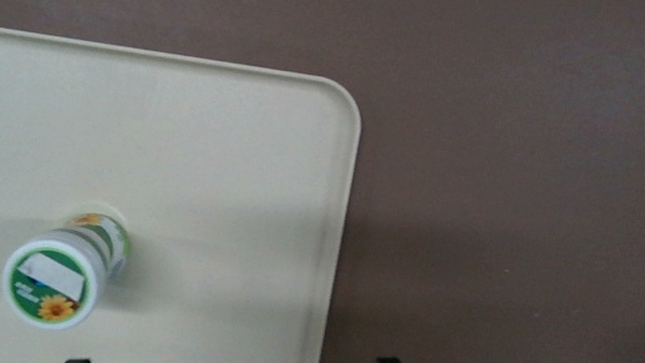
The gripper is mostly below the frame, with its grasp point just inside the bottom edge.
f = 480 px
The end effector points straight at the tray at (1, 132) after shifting 180 mm to the left and 74 mm up.
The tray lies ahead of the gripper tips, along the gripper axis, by 195 mm.
